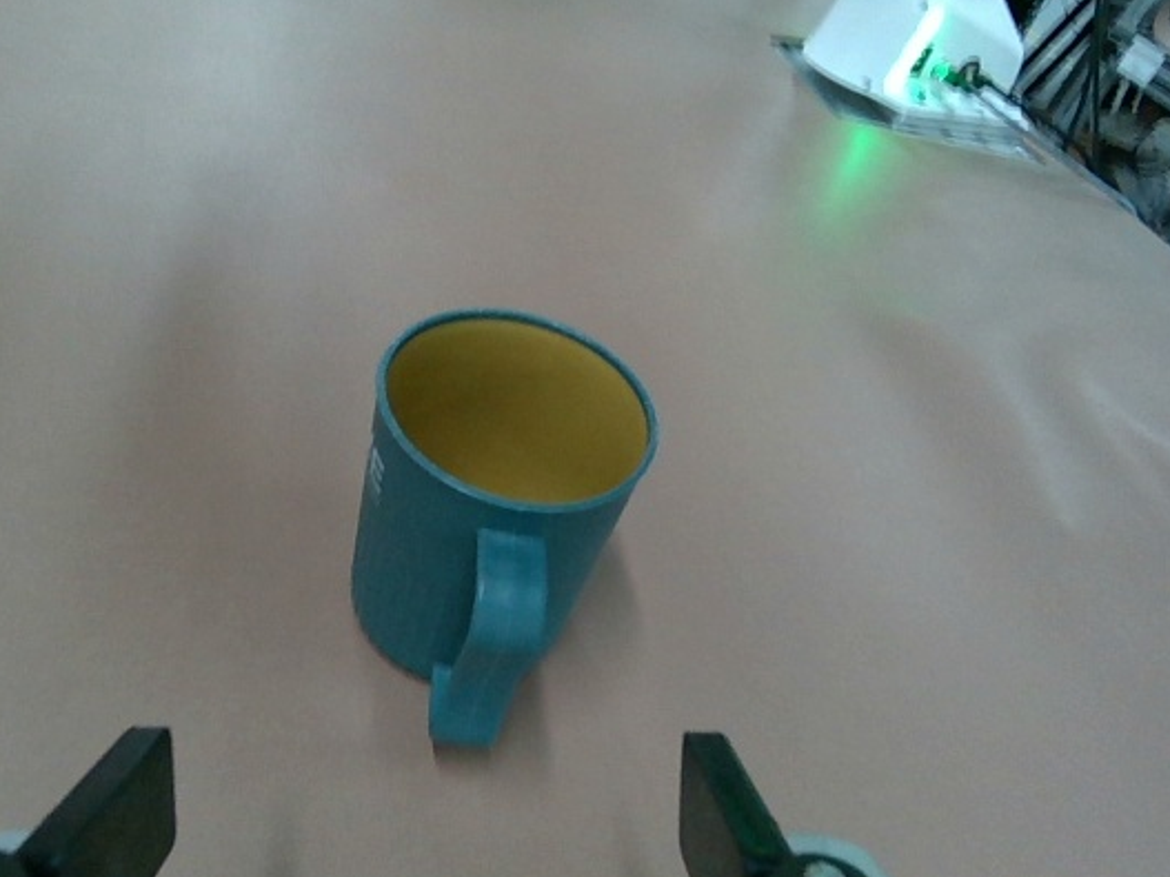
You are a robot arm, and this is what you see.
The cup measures 0.07 metres across.
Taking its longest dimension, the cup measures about 0.11 metres.
